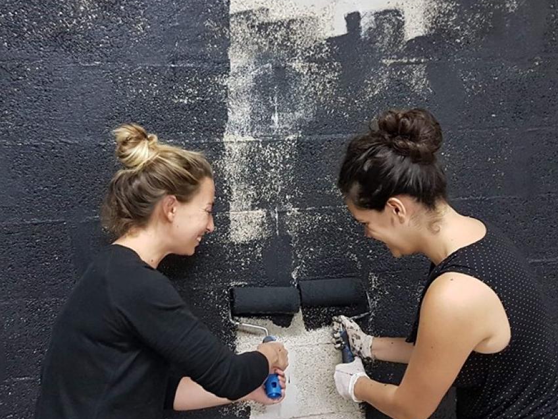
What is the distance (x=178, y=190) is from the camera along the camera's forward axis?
4.43 ft

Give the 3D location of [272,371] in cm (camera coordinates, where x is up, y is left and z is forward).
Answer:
(-46, 2, 162)

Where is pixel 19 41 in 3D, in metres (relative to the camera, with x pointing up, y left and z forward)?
(0.47, 0.72, 1.52)

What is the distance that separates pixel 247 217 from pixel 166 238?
41cm

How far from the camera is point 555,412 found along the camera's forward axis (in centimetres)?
138

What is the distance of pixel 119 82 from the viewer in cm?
160

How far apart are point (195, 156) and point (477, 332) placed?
2.54 ft

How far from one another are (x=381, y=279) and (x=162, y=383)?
2.69 ft

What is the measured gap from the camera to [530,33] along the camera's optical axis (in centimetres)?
184

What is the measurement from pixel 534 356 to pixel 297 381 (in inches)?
30.1

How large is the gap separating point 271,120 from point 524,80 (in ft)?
2.79

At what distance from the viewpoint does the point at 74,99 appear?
1577 millimetres

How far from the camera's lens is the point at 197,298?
1.75 metres

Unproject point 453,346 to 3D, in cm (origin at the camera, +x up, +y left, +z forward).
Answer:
(-30, -37, 124)

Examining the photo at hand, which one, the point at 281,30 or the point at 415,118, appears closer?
the point at 415,118

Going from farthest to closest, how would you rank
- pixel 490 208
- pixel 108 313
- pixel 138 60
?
1. pixel 490 208
2. pixel 138 60
3. pixel 108 313

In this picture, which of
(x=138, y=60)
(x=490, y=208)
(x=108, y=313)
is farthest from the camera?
(x=490, y=208)

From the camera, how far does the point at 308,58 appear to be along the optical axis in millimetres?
1706

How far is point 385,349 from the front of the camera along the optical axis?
1721 mm

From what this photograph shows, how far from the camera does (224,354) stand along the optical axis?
131cm

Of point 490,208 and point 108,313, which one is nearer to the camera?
point 108,313

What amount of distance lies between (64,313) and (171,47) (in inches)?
31.7
